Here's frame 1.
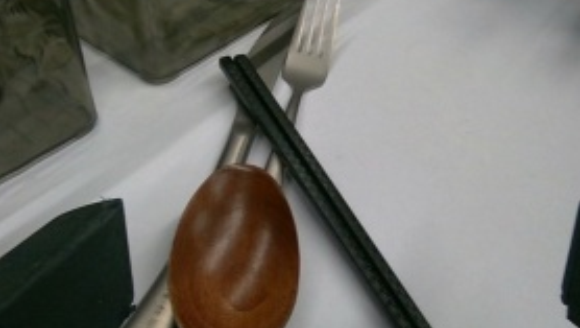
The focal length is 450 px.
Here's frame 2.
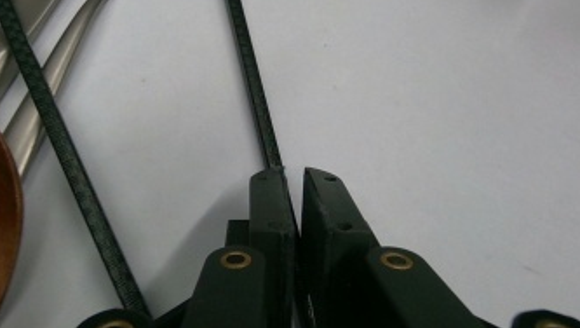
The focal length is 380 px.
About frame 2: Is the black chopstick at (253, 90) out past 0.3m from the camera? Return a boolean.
false
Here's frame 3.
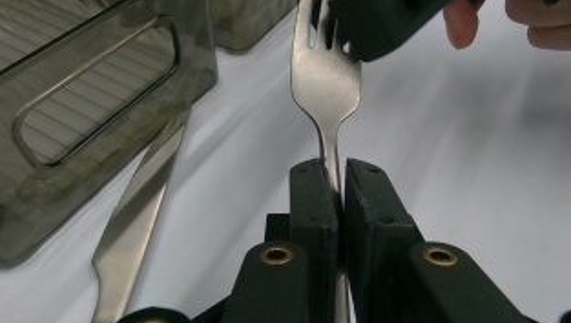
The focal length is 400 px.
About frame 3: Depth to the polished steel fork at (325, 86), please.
around 0.12m
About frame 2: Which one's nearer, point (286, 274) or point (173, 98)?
point (286, 274)
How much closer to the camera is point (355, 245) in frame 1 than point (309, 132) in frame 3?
0.06m
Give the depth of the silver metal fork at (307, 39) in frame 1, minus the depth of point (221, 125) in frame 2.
0.13m
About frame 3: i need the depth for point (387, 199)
around 0.08m
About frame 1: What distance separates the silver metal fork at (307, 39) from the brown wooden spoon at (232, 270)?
around 0.16m
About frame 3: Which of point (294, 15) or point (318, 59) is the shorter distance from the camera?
point (318, 59)
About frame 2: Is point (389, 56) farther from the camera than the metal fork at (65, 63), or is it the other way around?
point (389, 56)
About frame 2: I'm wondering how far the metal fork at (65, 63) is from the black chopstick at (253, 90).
around 0.06m
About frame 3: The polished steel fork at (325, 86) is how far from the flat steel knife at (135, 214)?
around 0.11m
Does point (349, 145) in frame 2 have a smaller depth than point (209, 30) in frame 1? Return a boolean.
true
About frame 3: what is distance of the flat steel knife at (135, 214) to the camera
around 0.18m
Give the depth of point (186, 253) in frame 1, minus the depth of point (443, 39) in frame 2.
-0.03m
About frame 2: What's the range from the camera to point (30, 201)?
around 0.10m
